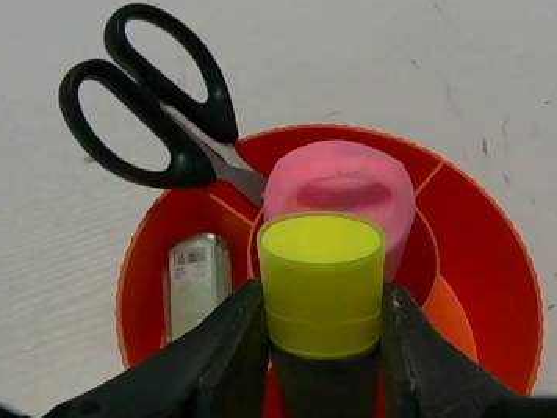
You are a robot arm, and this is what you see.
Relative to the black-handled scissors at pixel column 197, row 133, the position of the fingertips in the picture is lower.
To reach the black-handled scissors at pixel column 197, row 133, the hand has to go left.
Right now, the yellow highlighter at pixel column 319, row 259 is 2.4 centimetres from the gripper tips.
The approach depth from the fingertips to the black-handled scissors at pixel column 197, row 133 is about 9.0 centimetres.
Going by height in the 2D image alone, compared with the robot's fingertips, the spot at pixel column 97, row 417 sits lower.
